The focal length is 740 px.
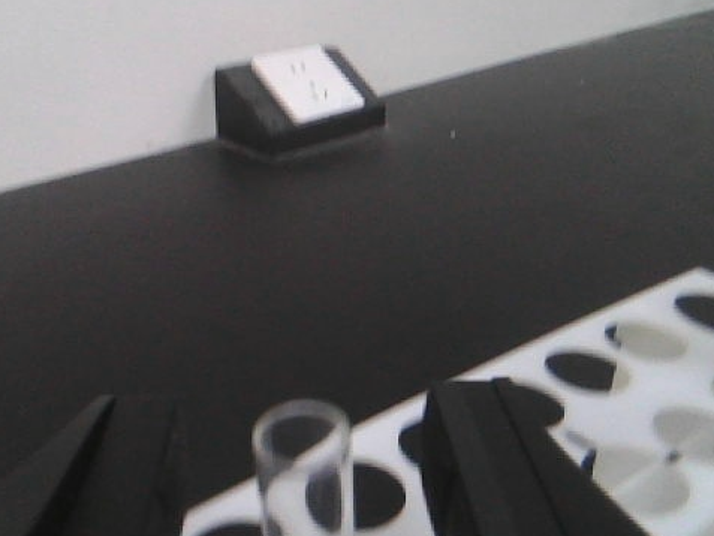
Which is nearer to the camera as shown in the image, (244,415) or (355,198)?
(244,415)

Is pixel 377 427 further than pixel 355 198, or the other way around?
pixel 355 198

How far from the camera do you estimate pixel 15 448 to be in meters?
0.322

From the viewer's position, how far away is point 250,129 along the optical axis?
26.27 inches

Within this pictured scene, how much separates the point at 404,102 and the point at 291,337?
18.89 inches

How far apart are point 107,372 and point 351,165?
13.09 inches

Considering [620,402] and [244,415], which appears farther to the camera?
[244,415]

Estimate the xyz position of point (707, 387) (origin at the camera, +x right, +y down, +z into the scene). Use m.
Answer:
(0.097, 0.033, 0.215)

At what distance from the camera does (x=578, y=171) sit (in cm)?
62.9

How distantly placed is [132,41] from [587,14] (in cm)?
72.0

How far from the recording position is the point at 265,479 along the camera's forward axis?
11.4cm

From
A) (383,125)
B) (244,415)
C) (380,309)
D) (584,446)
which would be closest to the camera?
(584,446)

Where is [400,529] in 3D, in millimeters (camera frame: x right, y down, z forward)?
(10, 58, 167)

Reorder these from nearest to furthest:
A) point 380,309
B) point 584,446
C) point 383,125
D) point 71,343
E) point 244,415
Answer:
point 584,446 → point 244,415 → point 71,343 → point 380,309 → point 383,125

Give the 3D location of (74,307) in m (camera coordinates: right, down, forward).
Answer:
(-0.168, 0.024, 0.429)

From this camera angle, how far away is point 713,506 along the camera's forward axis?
0.571 feet

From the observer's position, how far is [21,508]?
0.264 feet

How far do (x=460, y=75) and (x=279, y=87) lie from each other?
1.063 feet

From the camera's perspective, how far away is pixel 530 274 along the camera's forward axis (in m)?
0.470

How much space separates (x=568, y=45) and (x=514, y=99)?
0.303 m

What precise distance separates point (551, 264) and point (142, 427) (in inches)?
16.12

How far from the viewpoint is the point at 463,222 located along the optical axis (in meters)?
0.540

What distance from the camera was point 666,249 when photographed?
50.1 centimetres
